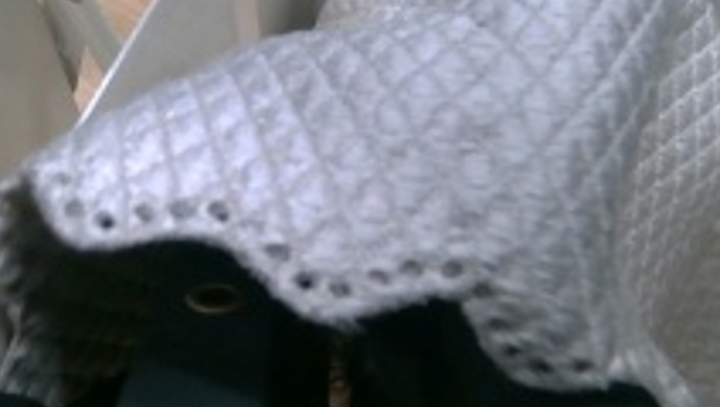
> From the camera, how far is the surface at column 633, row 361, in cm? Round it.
7 cm, roughly.
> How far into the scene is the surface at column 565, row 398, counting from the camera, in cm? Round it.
6 cm or so.
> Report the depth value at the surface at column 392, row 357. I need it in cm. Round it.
I'd estimate 8 cm.
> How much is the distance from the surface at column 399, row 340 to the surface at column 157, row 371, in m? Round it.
I get 0.03 m.
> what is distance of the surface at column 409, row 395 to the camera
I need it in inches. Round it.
The depth is 3 in.
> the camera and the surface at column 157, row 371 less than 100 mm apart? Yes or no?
Yes
